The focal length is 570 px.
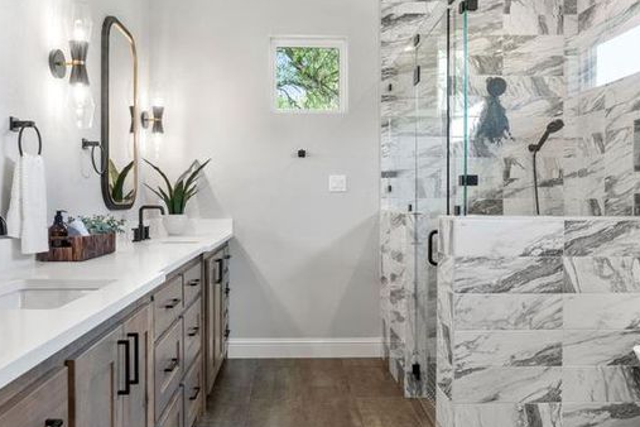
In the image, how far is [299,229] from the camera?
3.99 m

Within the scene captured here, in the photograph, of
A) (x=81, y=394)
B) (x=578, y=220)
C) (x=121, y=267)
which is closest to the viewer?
(x=81, y=394)

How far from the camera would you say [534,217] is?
2380mm

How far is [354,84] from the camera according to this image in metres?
3.98

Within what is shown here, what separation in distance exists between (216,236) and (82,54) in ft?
4.35

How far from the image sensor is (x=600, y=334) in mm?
2395

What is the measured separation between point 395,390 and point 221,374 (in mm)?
1094

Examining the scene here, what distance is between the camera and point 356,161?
400 cm

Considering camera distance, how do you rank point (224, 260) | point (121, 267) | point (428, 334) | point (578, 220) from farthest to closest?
1. point (224, 260)
2. point (428, 334)
3. point (578, 220)
4. point (121, 267)

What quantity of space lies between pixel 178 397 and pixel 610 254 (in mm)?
1824

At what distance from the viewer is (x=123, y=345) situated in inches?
56.2

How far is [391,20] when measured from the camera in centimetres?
397

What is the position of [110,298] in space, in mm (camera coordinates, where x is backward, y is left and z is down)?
(-1307, 490, 197)

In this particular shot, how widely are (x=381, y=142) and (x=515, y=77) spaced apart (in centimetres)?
152

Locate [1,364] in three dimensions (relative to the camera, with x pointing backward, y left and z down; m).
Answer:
(-0.79, 0.45, 0.21)

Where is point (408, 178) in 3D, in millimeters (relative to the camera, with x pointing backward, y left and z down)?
(-3352, -512, -208)

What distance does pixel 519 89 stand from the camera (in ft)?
8.40

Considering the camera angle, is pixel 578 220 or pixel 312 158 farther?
pixel 312 158

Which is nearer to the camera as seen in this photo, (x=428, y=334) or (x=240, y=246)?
(x=428, y=334)

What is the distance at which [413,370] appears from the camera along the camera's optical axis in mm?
3222

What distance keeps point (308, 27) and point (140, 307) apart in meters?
2.87

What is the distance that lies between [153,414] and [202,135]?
248 cm

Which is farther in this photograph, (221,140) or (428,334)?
(221,140)
